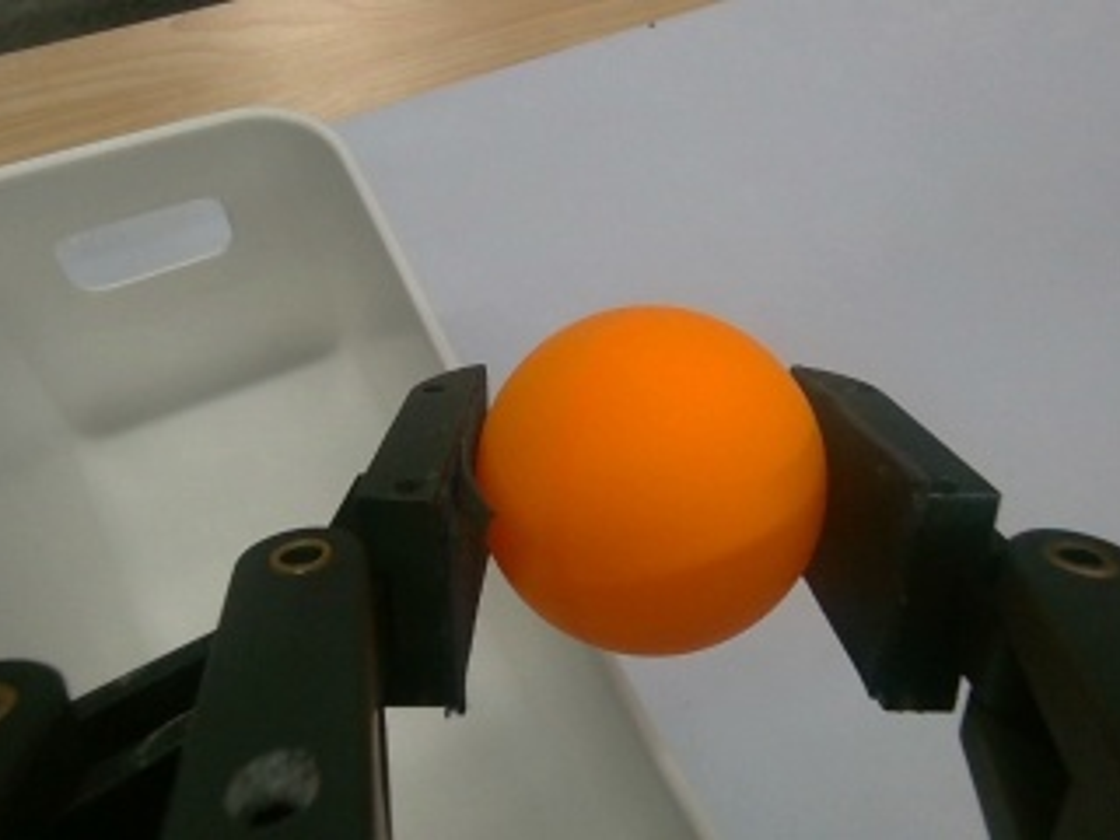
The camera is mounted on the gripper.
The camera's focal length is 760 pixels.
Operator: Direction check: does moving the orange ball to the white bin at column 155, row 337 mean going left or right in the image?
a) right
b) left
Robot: b
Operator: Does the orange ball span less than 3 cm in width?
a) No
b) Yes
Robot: a
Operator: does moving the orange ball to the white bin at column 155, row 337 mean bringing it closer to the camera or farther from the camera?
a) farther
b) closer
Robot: a
